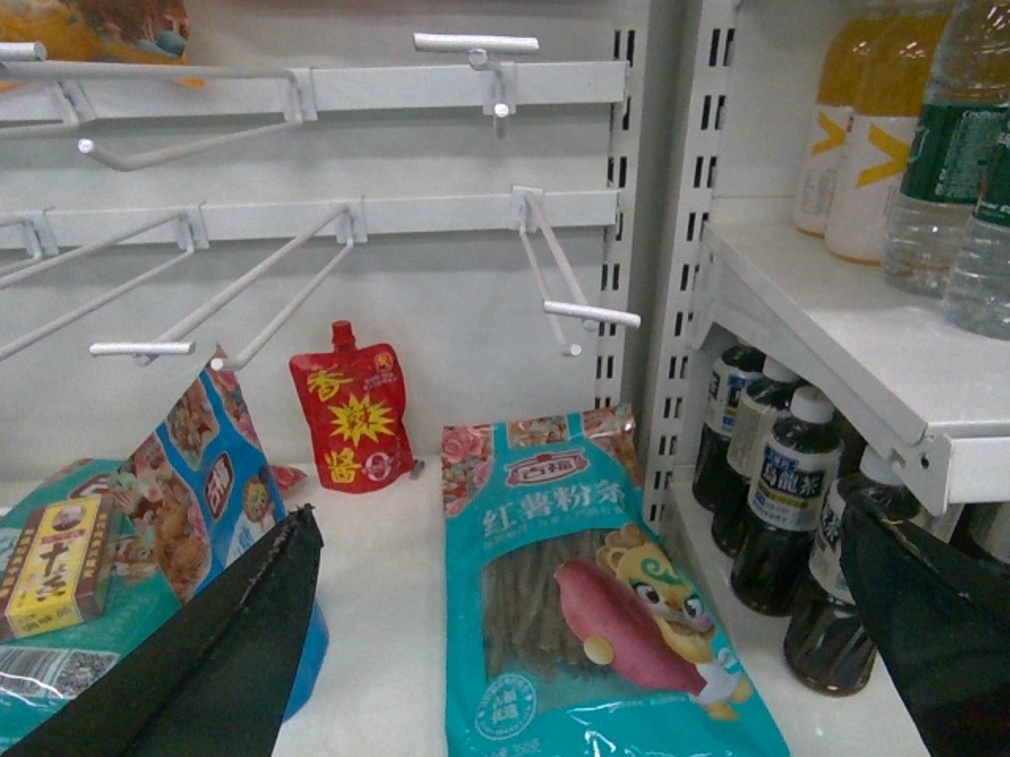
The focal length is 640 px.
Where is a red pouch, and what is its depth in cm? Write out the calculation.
Position in the image: (352, 393)
Edges: (307, 419), (404, 393)
Apparent span = √((404 − 307)² + (419 − 393)²) = 100 px
Physical span ≈ 9.4 cm
Depth = focal length × physical span ÷ apparent span = 640 × 9.4 ÷ 100 = 60.2 cm
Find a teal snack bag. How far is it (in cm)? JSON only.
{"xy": [591, 650], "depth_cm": 41.5}
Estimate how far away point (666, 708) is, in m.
0.38
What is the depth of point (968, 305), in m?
0.36
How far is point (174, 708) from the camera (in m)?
0.06
